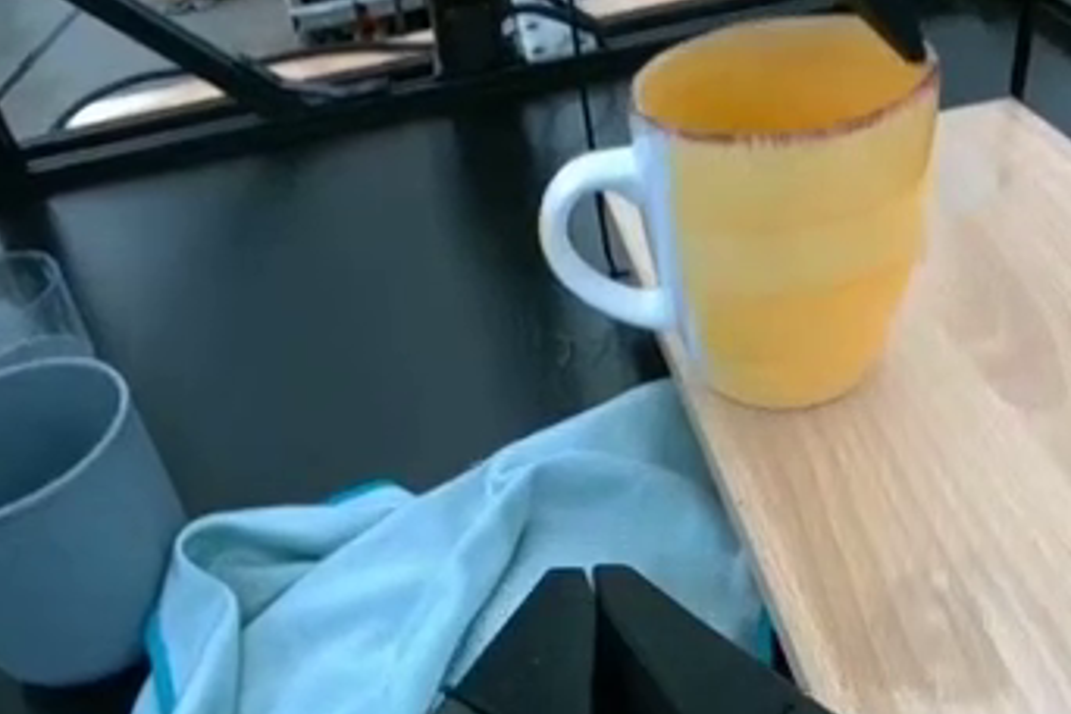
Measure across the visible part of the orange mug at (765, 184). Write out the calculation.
Actual span ≈ 10.1 cm
Edge pixels: (634, 92), (907, 285)
Apparent span = sqrt((907 - 634)^2 + (285 - 92)^2) = 334 px
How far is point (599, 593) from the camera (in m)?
0.095
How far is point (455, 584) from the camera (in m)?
0.311
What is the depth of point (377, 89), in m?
0.699
